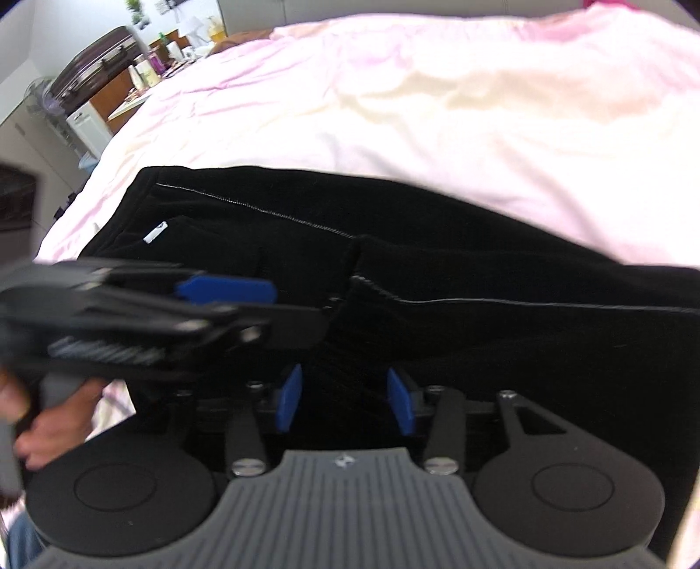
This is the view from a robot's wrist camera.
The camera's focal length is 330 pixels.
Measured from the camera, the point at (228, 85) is 51.0 cm away.
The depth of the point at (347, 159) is 28.8 cm.
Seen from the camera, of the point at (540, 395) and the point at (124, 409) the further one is the point at (124, 409).
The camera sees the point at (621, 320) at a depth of 13.8 cm.
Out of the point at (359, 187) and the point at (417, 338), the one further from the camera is the point at (359, 187).
